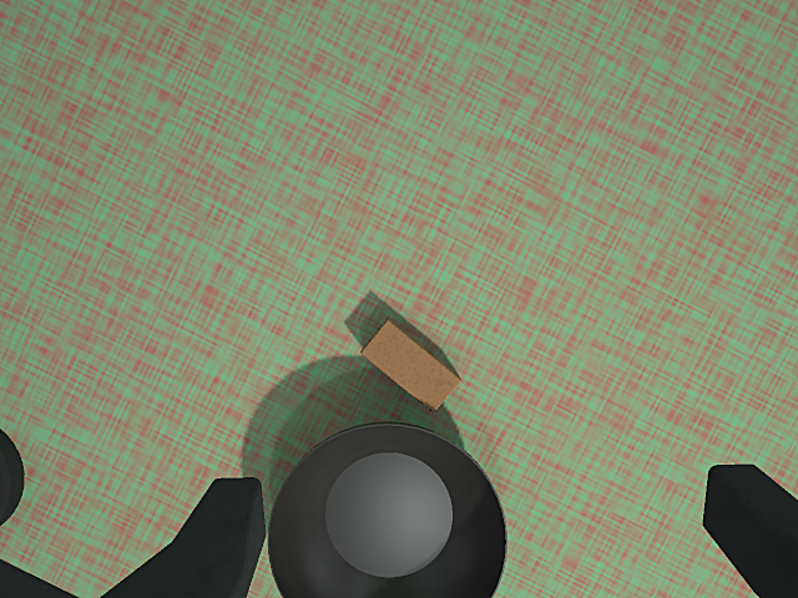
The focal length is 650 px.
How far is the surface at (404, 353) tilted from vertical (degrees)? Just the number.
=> 90
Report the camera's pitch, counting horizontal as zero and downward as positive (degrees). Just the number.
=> 87
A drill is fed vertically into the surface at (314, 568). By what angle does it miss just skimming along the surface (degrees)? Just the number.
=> 46
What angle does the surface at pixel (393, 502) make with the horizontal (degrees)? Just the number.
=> 0
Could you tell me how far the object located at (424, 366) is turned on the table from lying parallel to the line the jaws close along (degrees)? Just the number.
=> 41
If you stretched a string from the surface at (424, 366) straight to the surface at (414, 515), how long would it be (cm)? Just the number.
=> 11
